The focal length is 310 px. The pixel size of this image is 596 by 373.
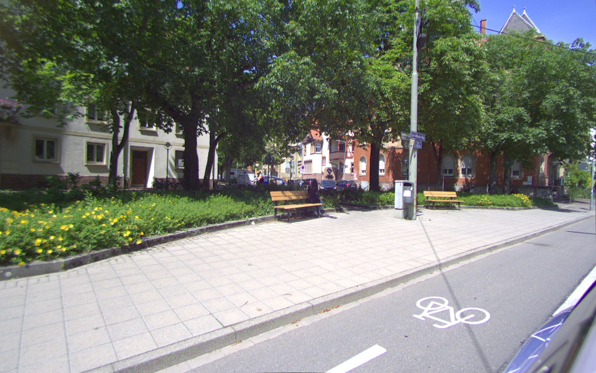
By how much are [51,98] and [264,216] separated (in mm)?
14637

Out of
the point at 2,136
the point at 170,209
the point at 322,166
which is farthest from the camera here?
the point at 322,166

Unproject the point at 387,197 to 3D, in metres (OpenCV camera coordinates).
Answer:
(4.37, 0.66, 14.38)

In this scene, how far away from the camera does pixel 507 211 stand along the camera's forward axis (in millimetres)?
14708

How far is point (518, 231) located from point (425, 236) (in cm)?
375

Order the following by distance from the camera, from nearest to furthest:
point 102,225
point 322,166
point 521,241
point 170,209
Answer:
point 102,225 < point 170,209 < point 521,241 < point 322,166

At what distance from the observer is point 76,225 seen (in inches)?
183

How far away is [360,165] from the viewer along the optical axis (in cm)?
4333

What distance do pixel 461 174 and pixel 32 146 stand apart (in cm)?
3941

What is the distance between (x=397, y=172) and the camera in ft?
118

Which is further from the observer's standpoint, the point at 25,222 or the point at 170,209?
the point at 170,209

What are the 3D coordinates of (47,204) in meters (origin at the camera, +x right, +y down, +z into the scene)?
(-5.31, 0.45, 6.62)

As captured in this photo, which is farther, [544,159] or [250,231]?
[544,159]

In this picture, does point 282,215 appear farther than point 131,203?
Yes

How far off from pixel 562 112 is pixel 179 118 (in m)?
21.2

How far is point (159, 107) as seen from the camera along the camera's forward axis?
37.2 feet

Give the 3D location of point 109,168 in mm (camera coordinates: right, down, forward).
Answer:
(-12437, -964, 20779)

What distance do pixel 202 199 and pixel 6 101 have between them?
58.3ft

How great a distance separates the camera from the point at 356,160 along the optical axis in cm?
4428

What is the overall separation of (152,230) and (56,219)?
5.36 feet

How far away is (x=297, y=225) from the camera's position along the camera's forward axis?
8162 mm

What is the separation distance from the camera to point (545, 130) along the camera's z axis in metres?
17.4

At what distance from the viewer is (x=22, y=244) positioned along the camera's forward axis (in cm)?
404
